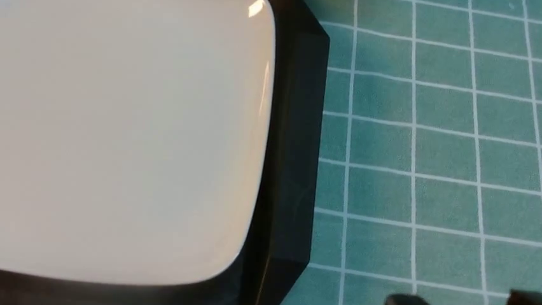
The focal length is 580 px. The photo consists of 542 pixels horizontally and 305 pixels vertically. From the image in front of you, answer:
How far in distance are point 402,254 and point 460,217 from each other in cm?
5.3

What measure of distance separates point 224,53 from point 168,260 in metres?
0.157

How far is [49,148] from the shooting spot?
1.245 feet

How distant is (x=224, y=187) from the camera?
379 millimetres

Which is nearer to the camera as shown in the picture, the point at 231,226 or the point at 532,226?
the point at 231,226

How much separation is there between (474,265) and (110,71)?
0.937ft

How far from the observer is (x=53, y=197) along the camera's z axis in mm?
365

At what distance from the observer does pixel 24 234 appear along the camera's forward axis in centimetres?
35.1

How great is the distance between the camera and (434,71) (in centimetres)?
46.1

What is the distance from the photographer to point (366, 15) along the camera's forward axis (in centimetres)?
47.6

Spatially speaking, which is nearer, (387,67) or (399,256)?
(399,256)

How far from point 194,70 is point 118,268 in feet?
0.496

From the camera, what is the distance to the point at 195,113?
0.402 m

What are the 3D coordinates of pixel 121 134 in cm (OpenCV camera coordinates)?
(-10.2, -1.2, 39.1)

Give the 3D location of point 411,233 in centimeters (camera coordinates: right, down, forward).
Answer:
(9.6, 5.6, 39.7)

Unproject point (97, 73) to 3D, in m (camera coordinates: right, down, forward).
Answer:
(-0.122, -0.055, 0.408)

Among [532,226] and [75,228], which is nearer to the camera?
[75,228]

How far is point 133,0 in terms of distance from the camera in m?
0.431

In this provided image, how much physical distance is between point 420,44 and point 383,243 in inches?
6.81

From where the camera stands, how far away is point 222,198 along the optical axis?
14.78 inches

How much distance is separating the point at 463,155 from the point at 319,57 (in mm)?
129
